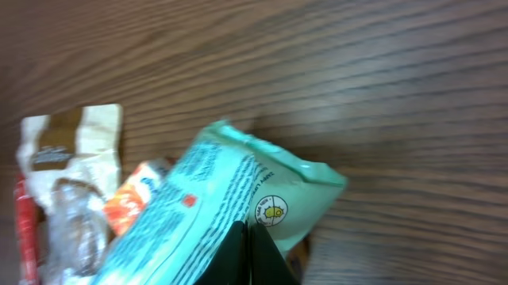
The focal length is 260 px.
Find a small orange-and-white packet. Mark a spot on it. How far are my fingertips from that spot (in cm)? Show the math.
Where the fingertips would meet: at (251, 235), depth: about 9.5 cm
Small orange-and-white packet: at (124, 207), depth: about 22.0 cm
Forward = object depth - fingertip depth = 22.0 - 9.5 = 12.5 cm
Right of the fingertips: about -10.9 cm
Down from the fingertips: about 2.1 cm
Distance = sqrt(forward^2 + right^2 + down^2) = sqrt(12.5^2 + (-10.9)^2 + 2.1^2) = 16.7 cm
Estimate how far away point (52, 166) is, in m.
0.248
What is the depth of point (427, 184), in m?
0.158
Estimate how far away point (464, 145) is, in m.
0.149
